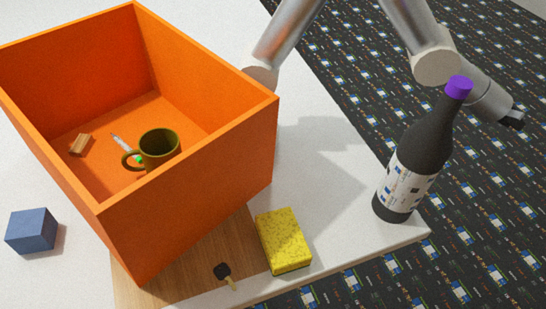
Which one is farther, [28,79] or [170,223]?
[28,79]

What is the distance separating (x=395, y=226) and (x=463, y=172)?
1.11m

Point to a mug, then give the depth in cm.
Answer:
[154,147], 70.7 cm

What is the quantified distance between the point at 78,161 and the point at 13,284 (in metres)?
0.24

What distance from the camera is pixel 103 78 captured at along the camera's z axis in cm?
75.7

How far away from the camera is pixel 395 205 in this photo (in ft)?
2.07

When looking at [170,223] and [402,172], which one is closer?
[170,223]

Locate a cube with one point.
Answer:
(31,230)

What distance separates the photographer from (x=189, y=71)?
694 mm

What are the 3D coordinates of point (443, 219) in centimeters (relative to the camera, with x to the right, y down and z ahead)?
(67.8, 25.7, 142.8)

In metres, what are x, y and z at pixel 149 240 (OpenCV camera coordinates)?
(-0.175, 0.122, 0.510)

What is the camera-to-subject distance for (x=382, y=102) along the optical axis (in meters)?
1.87

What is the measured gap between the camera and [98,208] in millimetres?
407

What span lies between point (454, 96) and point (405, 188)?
0.18m

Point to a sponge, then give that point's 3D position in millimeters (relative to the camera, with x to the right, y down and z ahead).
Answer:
(282, 241), at (17, 145, 599)

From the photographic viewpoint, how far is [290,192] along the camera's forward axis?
27.78 inches

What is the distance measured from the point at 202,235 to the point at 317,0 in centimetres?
42.1

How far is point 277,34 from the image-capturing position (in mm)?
570

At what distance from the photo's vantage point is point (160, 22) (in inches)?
26.41

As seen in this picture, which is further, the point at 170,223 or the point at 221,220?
the point at 221,220

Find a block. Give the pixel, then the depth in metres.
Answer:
(80, 145), 0.725 metres
